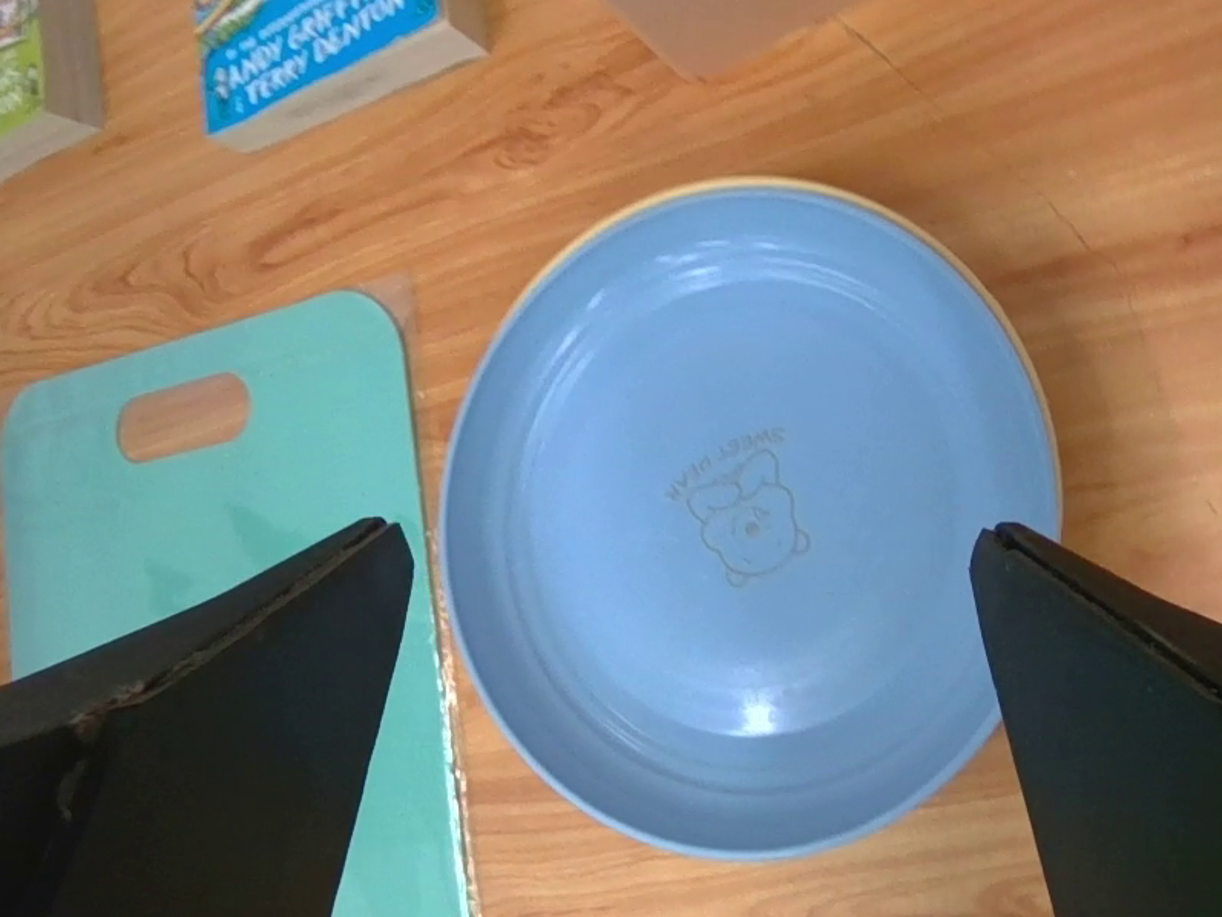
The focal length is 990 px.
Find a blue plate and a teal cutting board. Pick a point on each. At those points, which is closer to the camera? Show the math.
Blue plate: at (750, 431), depth ≈ 32.0 cm
Teal cutting board: at (137, 539), depth ≈ 44.5 cm
Compare the depths: 32.0 < 44.5
Closer: blue plate
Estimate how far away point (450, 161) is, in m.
0.389
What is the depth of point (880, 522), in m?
0.300
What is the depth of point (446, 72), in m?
0.392
